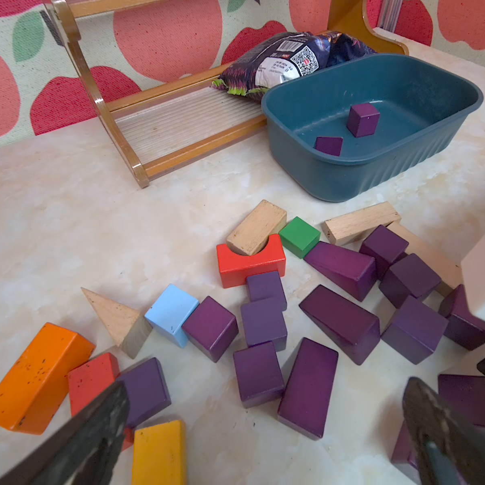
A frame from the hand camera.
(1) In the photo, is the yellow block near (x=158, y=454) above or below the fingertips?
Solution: In the photo, the yellow block near (x=158, y=454) is below the fingertips.
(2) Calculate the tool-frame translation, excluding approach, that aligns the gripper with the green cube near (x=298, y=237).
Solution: The sideways and vertical offset from the gripper's axis to the green cube near (x=298, y=237) is 3.5 centimeters right and 3.0 centimeters down.
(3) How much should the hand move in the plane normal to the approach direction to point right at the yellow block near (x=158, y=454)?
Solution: To center the yellow block near (x=158, y=454) on the tool axis, the gripper moves 6.3 centimeters left and 9.6 centimeters down.
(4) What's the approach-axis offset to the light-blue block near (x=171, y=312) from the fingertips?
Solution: About 9.6 centimeters, forward only.
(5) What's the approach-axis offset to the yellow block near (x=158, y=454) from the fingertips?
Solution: About 2.9 centimeters, forward only.
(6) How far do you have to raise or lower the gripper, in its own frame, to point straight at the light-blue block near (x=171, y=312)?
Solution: Go 5.2 centimeters down.
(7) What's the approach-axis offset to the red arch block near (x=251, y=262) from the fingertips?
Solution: About 13.5 centimeters, forward only.
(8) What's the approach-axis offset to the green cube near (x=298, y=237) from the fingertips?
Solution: About 17.0 centimeters, forward only.
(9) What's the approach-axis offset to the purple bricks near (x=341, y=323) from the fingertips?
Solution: About 9.6 centimeters, forward only.
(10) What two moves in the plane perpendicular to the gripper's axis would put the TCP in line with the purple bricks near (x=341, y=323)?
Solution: The alignment correction needed for the purple bricks near (x=341, y=323) in the gripper frame is 6.1 centimeters right and 6.2 centimeters down.
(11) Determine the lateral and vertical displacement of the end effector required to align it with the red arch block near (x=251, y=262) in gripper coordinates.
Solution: It's 0.9 centimeters left and 3.4 centimeters down in the gripper's frame.
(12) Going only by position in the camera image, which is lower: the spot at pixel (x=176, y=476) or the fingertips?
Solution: The spot at pixel (x=176, y=476) is lower in the camera image.
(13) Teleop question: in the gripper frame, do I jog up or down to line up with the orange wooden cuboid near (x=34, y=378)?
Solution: Shift down.
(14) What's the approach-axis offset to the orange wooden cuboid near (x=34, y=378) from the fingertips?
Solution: About 5.8 centimeters, forward only.
